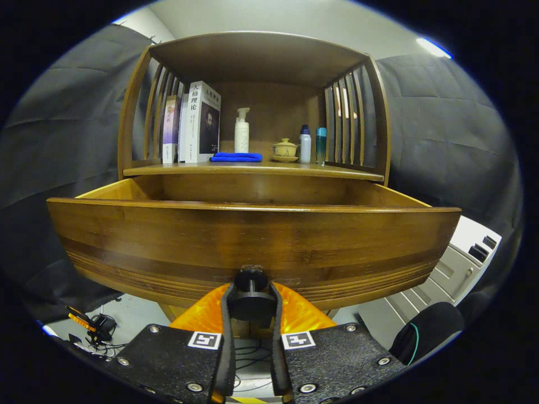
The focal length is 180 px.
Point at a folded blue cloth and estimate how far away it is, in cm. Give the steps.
Position in the image: (236, 157)
Endpoints: (212, 157), (262, 158)
Apparent span = √((262 − 212)² + (158 − 157)²) = 50 px
True span ≈ 13.9 cm
Distance from the camera = focal length × true span ÷ apparent span = 180 × 13.9 ÷ 50 = 50.0 cm
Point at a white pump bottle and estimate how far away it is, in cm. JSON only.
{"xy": [241, 132], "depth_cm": 50.2}
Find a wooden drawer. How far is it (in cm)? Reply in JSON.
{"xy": [252, 236], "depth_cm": 13.9}
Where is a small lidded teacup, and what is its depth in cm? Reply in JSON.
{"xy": [285, 149], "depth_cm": 50.1}
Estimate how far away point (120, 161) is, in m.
0.281
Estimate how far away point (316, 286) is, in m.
0.156
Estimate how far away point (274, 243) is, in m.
0.141
